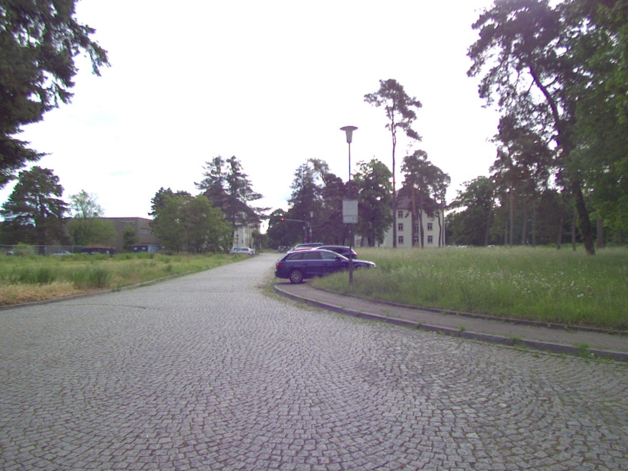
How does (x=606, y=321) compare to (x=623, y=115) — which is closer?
(x=623, y=115)

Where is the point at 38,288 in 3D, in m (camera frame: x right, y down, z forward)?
(-10.80, 2.02, 17.77)

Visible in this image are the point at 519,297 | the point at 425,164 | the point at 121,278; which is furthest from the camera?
the point at 425,164

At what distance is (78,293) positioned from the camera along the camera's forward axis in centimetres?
1620

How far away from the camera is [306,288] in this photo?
17.6 m

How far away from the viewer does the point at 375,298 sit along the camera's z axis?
12537 millimetres

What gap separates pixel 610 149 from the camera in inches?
759

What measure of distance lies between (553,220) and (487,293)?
25.9 meters

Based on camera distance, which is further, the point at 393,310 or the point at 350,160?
the point at 350,160

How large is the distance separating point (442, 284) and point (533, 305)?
271 centimetres

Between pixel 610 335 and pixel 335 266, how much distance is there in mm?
12738

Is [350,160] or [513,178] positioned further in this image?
[513,178]

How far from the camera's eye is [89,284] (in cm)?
1711

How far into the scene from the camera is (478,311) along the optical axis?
9.83 metres

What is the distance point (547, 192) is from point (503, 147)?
127 ft

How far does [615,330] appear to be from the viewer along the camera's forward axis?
7692mm

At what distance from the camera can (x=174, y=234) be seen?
235ft

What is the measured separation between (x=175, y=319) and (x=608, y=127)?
698 inches

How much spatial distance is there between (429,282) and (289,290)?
648 centimetres

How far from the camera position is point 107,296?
16917 millimetres

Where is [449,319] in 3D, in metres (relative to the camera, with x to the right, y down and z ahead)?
(2.93, 1.76, 9.74)

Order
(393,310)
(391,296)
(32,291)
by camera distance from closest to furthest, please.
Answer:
1. (393,310)
2. (391,296)
3. (32,291)

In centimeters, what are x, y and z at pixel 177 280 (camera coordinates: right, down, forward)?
(-767, 249, 2553)
